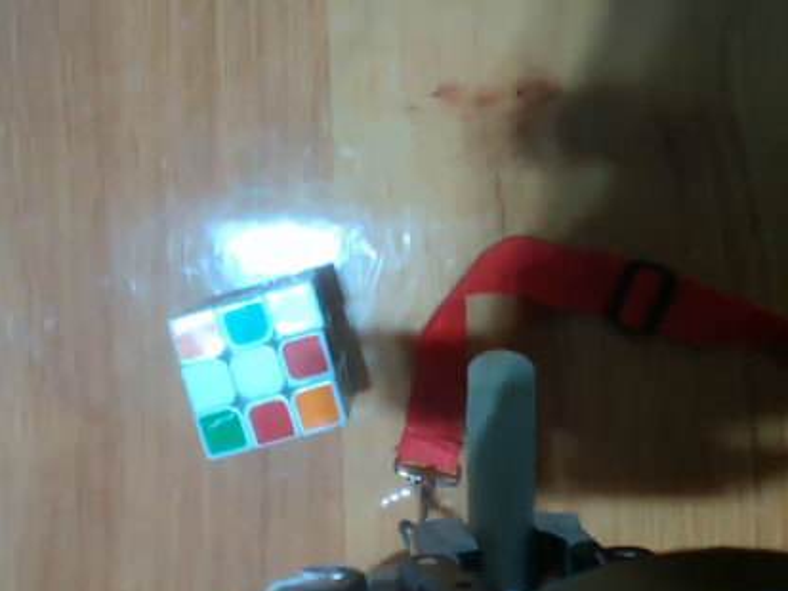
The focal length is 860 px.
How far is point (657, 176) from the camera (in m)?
0.35
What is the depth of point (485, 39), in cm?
34.4
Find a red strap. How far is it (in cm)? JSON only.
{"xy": [565, 277], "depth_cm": 35.1}
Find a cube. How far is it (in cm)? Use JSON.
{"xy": [260, 346], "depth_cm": 31.1}
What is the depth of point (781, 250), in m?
0.35
